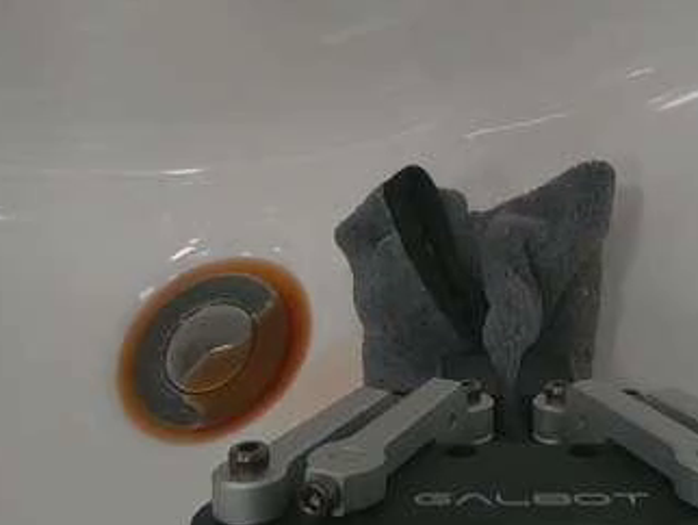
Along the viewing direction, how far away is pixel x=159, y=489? Estimated at 28.8 cm.
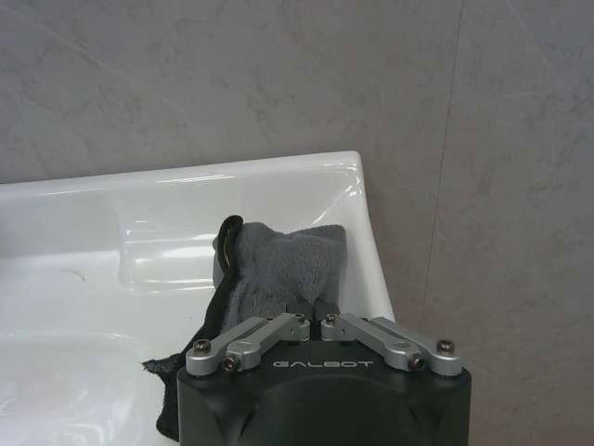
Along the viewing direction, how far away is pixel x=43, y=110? Estimated at 28.8 cm.
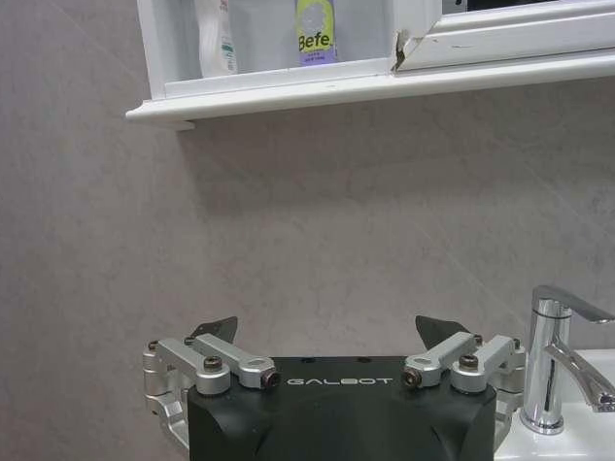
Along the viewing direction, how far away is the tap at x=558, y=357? Estimated at 43.3 cm.
